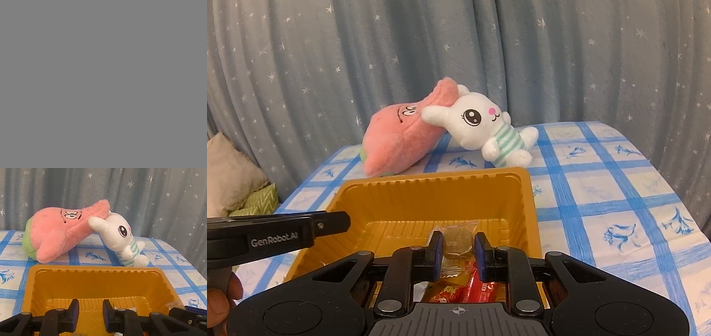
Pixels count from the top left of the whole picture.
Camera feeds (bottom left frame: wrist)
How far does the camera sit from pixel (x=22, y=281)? Approximately 31.1 cm.
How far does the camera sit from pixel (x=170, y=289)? Approximately 28.2 cm.
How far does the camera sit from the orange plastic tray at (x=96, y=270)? Approximately 28.5 cm.
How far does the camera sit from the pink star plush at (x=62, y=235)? Approximately 34.6 cm.
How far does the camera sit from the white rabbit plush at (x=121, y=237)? Approximately 36.6 cm.
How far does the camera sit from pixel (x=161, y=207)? Approximately 68.4 cm.
